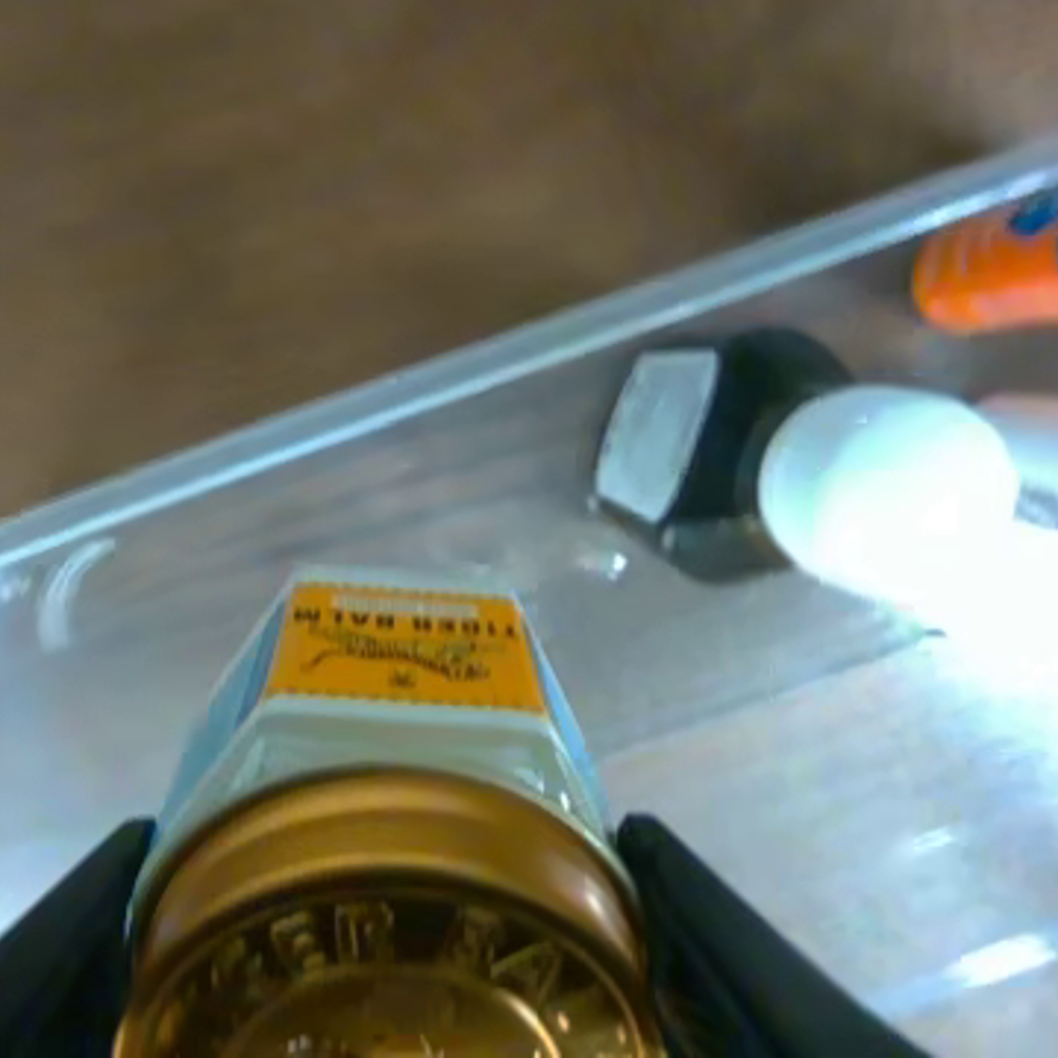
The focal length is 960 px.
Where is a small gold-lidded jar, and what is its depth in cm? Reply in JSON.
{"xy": [386, 912], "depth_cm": 6.6}
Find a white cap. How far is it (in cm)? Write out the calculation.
Location: (889, 474)
Edges: (860, 588), (913, 392)
Size in pixels = sqrt((913 - 860)**2 + (588 - 392)**2) = 203 px
Physical size ~ 3.1 cm
Depth = focal length * physical size / size in pixels = 960 * 3.1 / 203 = 14.7 cm
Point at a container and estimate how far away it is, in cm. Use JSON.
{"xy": [1015, 812], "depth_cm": 26.9}
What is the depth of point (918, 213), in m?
0.236
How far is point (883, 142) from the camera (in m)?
0.233
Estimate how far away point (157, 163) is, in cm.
22.5
